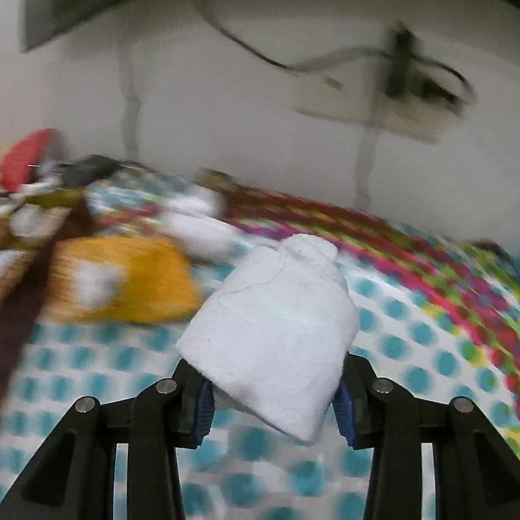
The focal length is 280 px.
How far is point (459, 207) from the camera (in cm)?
29.4
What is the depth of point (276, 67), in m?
0.275
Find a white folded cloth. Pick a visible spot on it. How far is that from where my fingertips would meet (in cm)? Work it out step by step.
Where the fingertips would meet: at (275, 338), depth ≈ 12.9 cm
White folded cloth: at (274, 339), depth ≈ 9.1 cm
Ahead = object depth - fingertip depth = 9.1 - 12.9 = -3.8 cm
Right of the fingertips ≈ -0.1 cm
Down from the fingertips ≈ -1.0 cm
Distance = √(ahead² + right² + down²) = √((-3.8)² + (-0.1)² + (-1.0)²) = 3.9 cm
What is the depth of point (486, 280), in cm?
26.4
